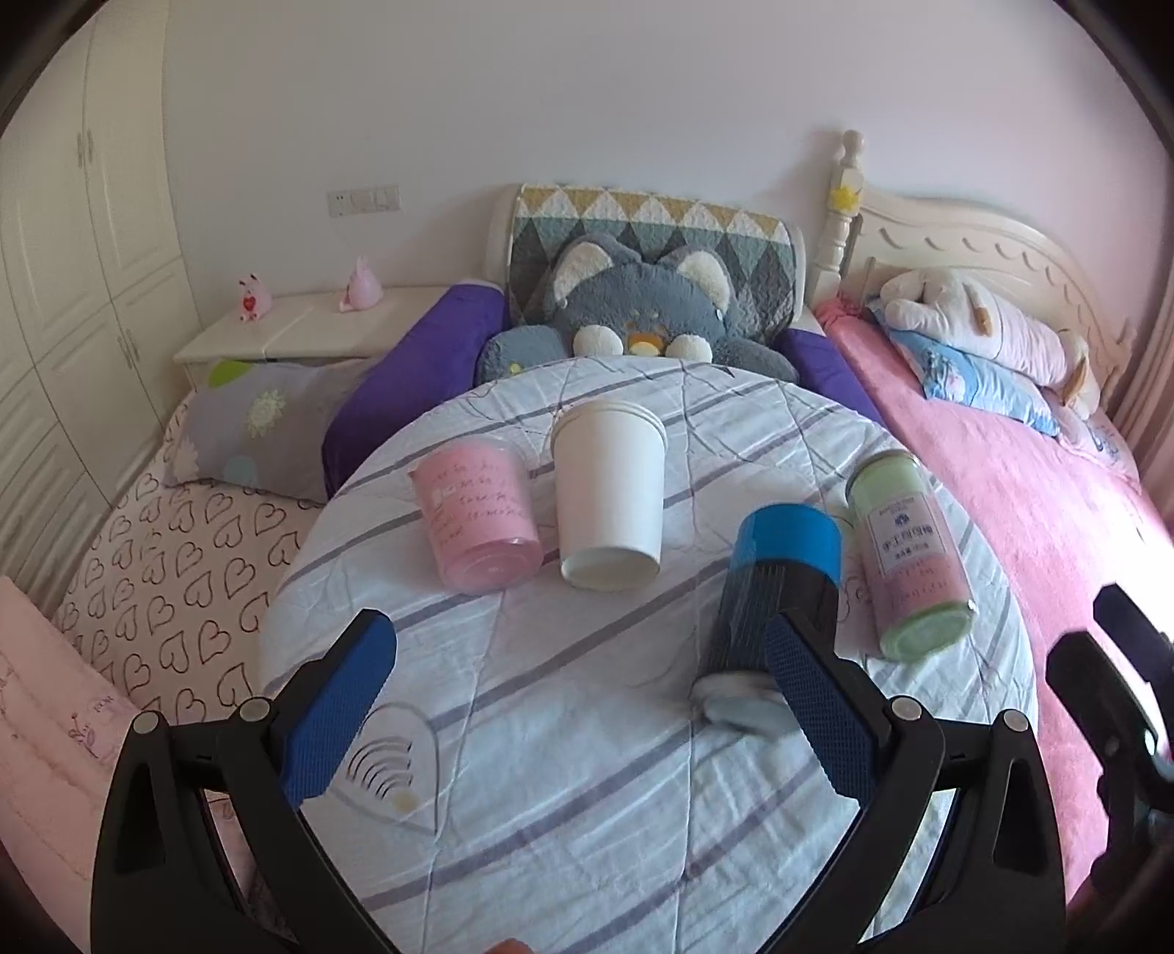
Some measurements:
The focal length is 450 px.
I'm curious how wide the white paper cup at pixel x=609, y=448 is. 0.058 meters.
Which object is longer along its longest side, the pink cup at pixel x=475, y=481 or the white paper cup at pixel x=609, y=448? The white paper cup.
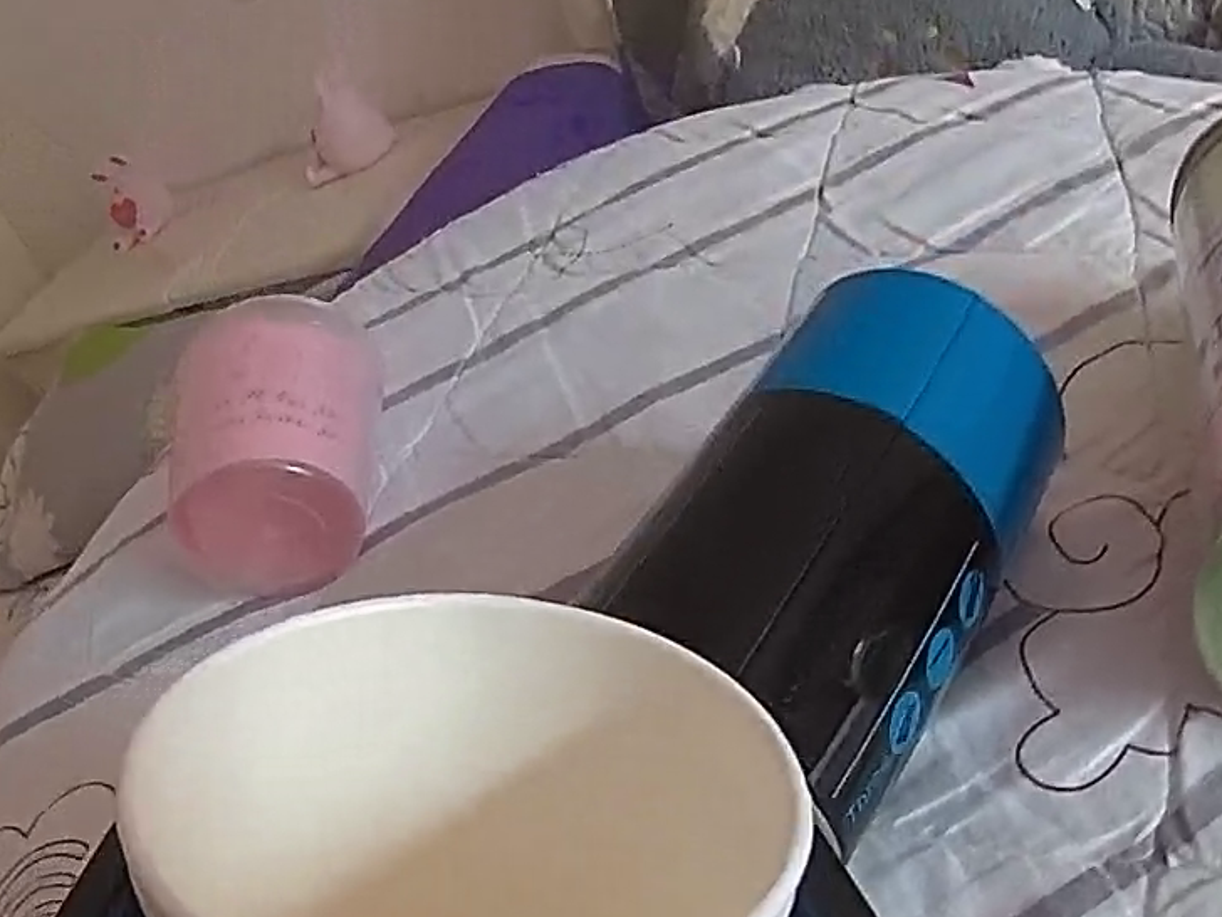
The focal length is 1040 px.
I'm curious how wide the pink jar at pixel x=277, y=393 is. 0.059 meters.
